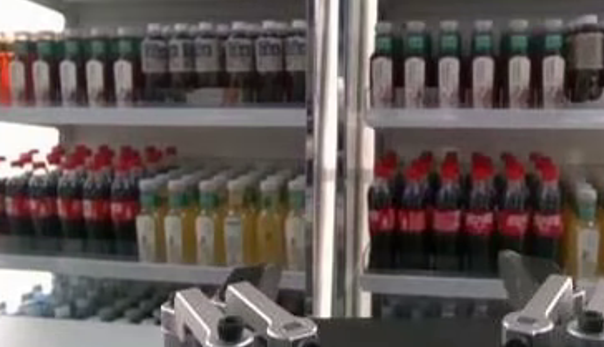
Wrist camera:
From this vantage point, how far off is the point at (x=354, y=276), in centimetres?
~119 cm.
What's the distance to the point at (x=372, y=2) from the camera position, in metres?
~1.22 m.
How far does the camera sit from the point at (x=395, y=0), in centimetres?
~142 cm.
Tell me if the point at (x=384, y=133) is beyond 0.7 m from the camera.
Yes.
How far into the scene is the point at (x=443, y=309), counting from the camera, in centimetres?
~132 cm.
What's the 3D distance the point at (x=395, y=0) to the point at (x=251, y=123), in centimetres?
~52 cm.
